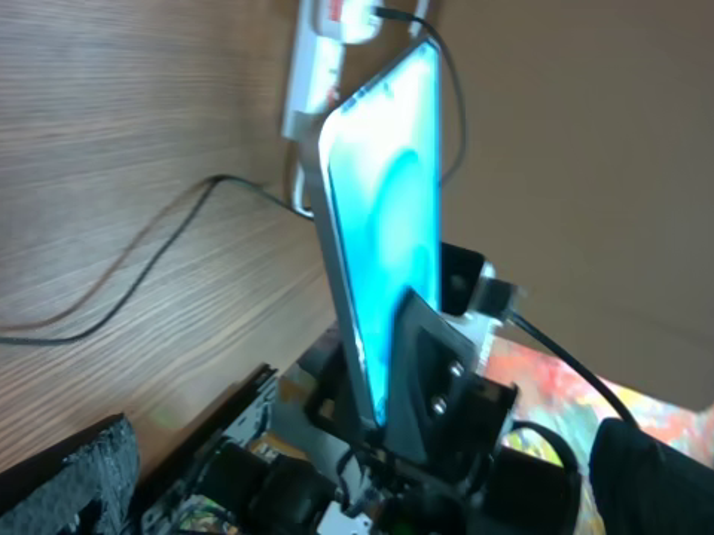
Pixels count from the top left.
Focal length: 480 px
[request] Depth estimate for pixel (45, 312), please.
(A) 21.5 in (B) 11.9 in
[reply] (B)
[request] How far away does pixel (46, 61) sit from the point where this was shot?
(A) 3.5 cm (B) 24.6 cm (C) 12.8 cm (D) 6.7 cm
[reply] (B)
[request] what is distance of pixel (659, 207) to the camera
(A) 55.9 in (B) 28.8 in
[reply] (B)
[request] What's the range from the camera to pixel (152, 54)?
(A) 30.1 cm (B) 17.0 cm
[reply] (A)
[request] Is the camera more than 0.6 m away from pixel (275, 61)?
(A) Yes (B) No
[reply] (B)
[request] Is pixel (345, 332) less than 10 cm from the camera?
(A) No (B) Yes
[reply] (A)
